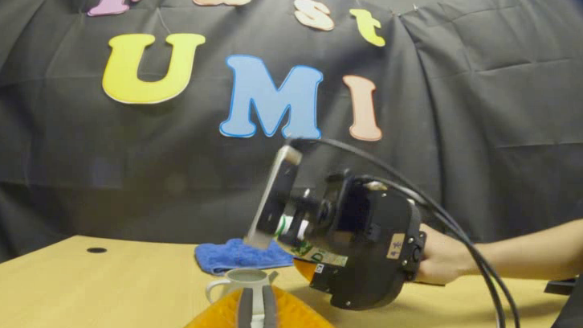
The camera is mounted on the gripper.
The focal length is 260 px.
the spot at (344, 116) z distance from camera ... 98 centimetres
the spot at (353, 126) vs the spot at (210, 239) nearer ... the spot at (210, 239)
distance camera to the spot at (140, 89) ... 72 centimetres
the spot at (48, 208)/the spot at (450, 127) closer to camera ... the spot at (48, 208)
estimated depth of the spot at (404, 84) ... 108 centimetres
